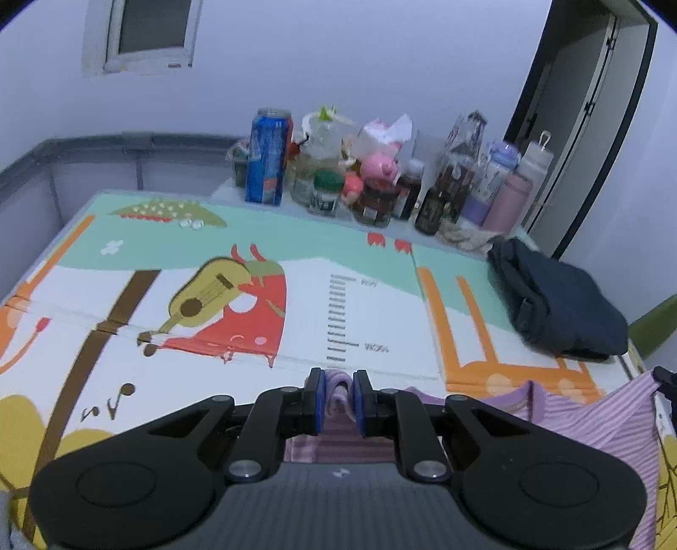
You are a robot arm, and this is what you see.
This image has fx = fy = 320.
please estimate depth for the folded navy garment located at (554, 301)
39.9 cm.

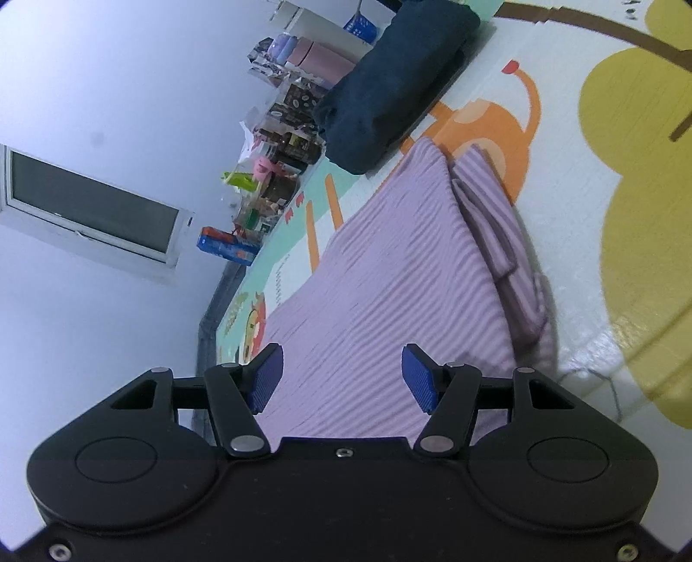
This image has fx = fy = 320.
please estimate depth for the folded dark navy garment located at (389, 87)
34.3 cm.

